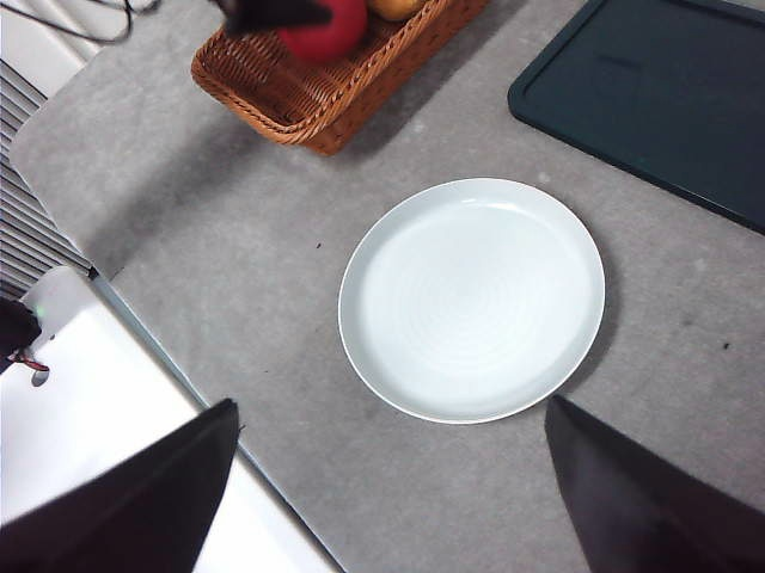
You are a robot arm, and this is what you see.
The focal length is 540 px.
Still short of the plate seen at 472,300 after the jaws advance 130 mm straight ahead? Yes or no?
Yes.

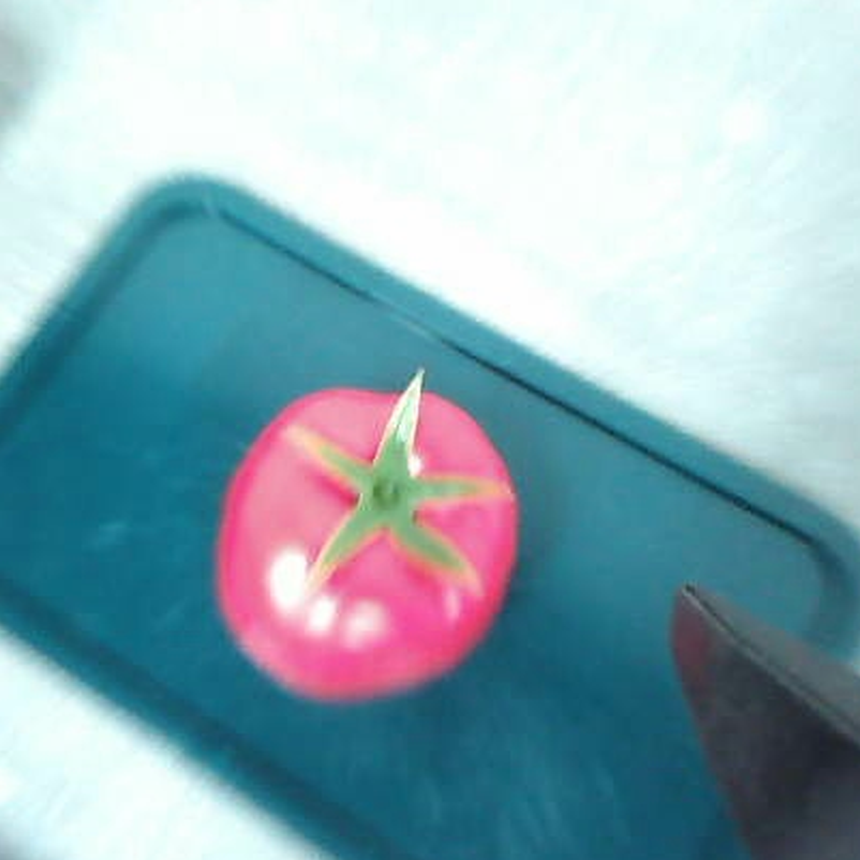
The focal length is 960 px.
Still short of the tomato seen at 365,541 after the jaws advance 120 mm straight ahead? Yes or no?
No.

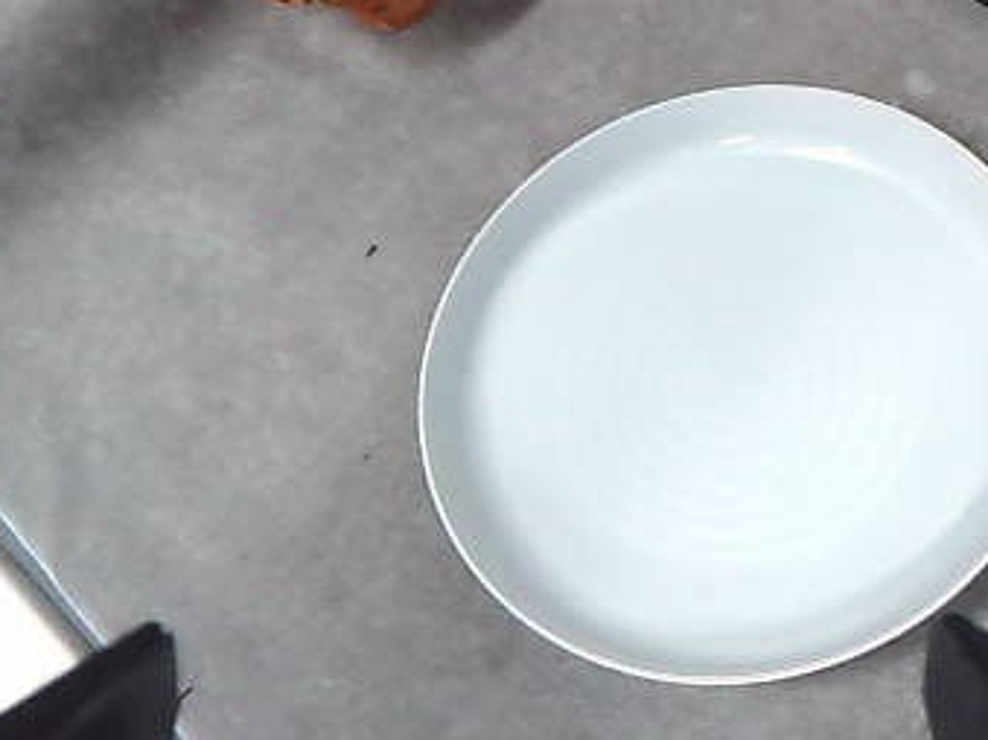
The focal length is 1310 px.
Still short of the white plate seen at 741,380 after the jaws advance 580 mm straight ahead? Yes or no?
No.

